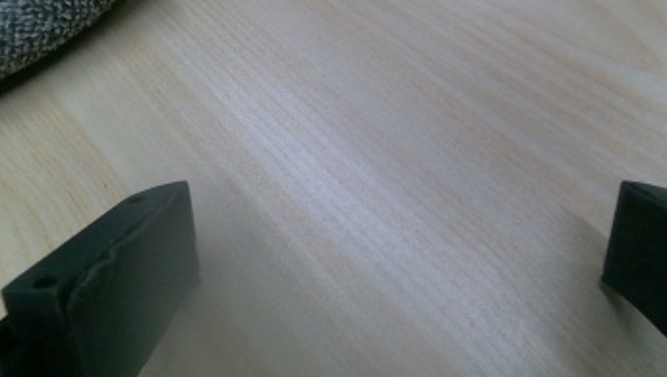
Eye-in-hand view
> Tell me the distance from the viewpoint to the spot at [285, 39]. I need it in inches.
Roughly 5.1 in.
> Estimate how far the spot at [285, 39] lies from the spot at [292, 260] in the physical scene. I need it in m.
approx 0.069 m
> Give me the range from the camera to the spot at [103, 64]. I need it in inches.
The depth is 5.1 in.
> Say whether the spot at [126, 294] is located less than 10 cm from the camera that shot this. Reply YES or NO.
YES.
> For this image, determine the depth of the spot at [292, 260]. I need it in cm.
That's 10.2 cm.
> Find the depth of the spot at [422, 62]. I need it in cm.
It's about 12.2 cm away.
